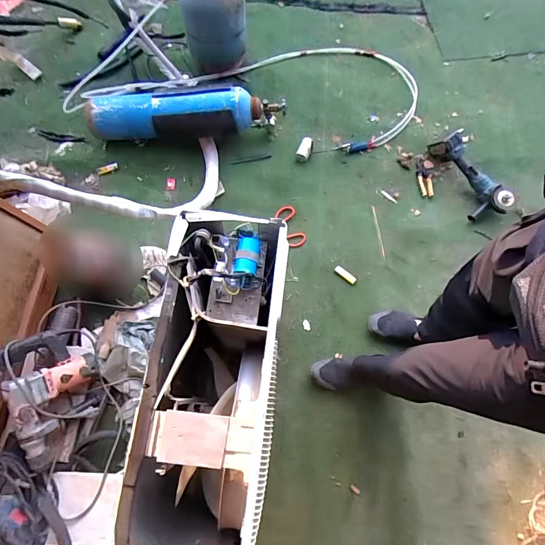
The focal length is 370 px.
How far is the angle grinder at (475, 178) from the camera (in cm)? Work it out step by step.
Edges: (452, 132), (504, 213)
Physical size ≈ 36.9 cm
Size in pixels = √((504 - 452)² + (213 - 132)²) = 96 px
Depth = focal length × physical size / size in pixels = 370 × 36.9 / 96 = 142.2 cm
